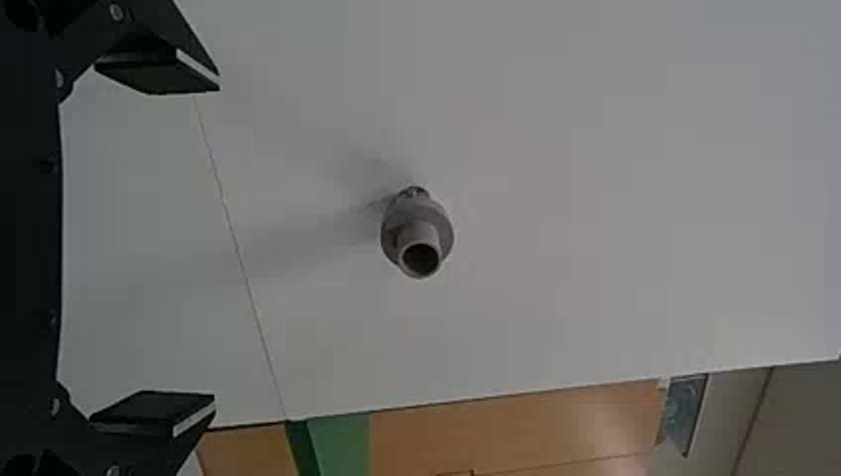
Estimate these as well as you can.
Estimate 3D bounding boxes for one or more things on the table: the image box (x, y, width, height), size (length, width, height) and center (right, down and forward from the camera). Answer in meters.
1. gray metal cylinder: [381, 186, 73, 94]; [0.063, 0.060, 0.114]; [-0.005, -0.013, 0.408] m

